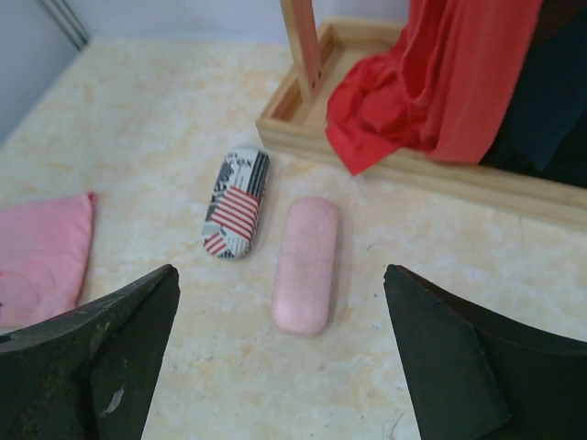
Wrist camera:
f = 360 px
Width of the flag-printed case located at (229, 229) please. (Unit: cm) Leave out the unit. 6.1
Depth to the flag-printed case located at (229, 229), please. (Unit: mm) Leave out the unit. 421
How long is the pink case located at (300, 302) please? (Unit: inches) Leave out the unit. 6.0
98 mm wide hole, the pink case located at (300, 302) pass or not Yep
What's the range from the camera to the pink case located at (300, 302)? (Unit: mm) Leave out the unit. 364
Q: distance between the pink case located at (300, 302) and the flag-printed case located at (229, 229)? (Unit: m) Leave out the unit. 0.123
